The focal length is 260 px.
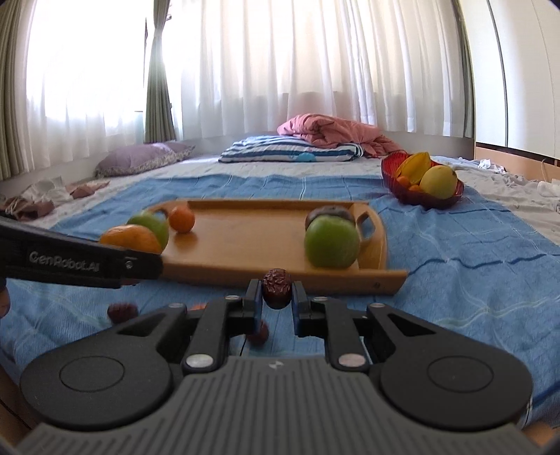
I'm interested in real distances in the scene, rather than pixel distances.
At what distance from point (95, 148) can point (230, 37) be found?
119.1 cm

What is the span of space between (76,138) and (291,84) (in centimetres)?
138.1

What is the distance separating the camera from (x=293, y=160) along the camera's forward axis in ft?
3.98

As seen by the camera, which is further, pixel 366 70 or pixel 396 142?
pixel 396 142

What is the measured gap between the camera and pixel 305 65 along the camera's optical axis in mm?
1539

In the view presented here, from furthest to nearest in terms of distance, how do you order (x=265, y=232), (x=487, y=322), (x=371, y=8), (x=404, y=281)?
(x=371, y=8), (x=265, y=232), (x=404, y=281), (x=487, y=322)

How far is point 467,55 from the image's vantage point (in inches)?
46.61

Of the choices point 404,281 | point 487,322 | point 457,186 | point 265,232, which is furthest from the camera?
point 457,186

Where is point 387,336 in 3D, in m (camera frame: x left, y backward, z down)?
(-0.032, -0.066, 0.033)

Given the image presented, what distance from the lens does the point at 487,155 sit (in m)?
1.18

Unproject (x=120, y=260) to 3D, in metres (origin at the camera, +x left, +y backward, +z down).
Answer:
(0.079, -0.114, 0.019)

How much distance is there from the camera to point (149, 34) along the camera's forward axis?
1407 mm

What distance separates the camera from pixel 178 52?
156.0 centimetres

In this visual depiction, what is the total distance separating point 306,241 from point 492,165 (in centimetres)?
138.1

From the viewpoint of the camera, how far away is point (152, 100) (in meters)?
1.55

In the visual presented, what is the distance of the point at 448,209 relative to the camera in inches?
18.34

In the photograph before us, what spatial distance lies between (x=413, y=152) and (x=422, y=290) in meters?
1.69

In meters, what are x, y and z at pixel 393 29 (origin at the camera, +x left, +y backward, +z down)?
(-0.812, -1.319, -1.356)

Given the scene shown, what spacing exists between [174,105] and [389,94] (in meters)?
1.55

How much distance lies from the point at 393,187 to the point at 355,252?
366 mm

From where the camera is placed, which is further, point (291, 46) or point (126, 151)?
point (291, 46)

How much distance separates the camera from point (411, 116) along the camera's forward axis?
1.51 m

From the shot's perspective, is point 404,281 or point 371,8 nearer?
point 404,281
